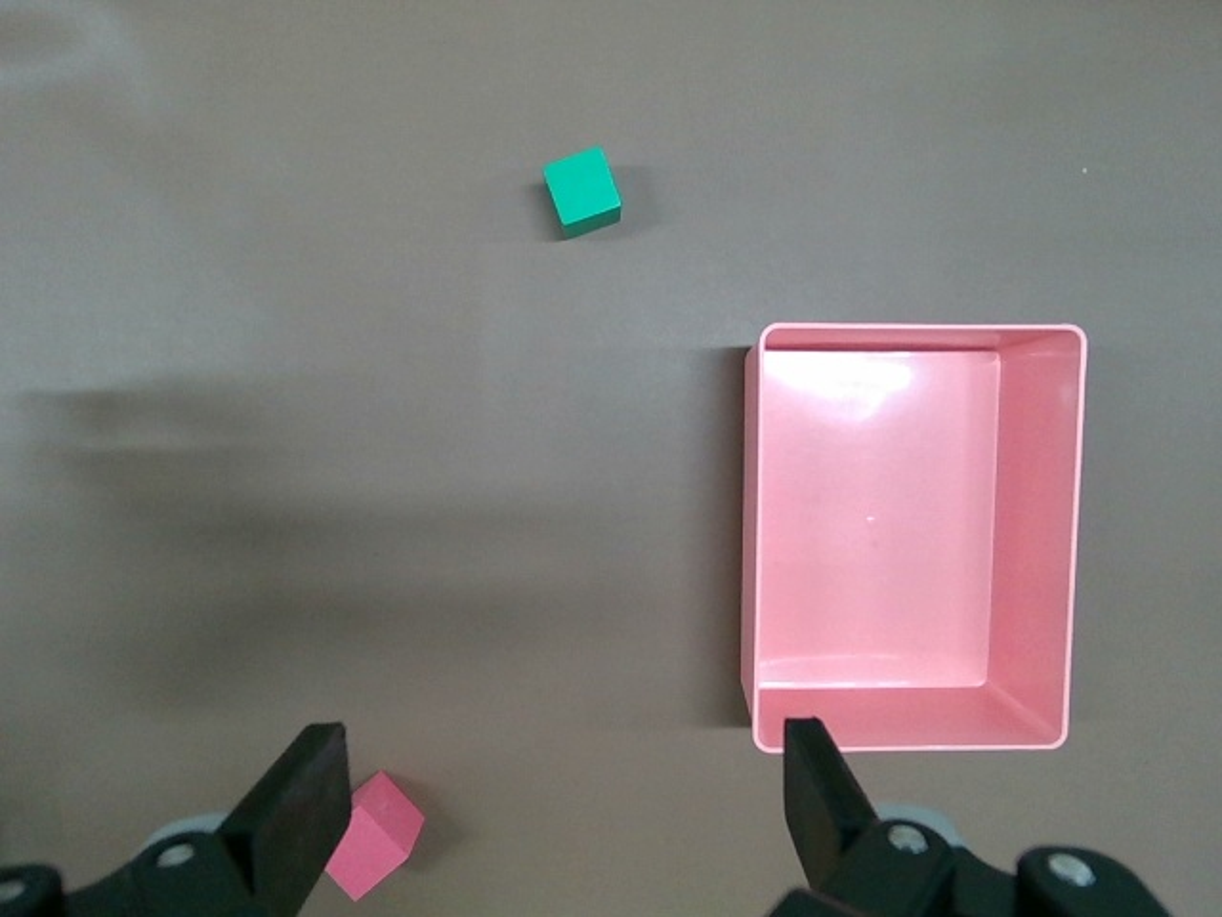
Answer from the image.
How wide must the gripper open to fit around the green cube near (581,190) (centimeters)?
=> 5.2 centimeters
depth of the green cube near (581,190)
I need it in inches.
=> 22.7 inches
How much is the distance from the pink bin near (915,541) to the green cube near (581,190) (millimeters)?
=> 411 millimeters
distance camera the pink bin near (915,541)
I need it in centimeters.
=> 64.7 centimeters
